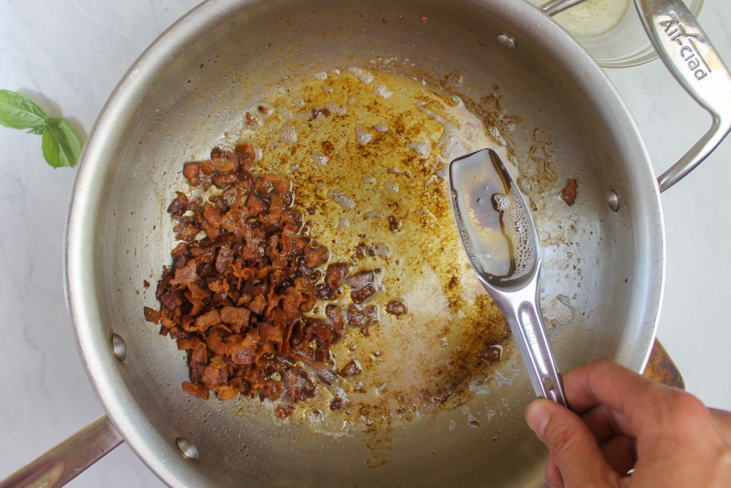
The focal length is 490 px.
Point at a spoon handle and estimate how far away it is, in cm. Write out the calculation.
Pixel: (533, 347)
Edge pixels: (504, 296), (566, 407)
Span in the image = √((566 - 504)² + (407 - 296)²) = 127 px
True span ≈ 5.7 cm
Depth = focal length × true span / span in the image = 490 × 5.7 / 127 = 22.0 cm
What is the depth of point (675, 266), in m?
0.304
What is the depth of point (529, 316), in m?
0.229
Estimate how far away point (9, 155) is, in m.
0.282
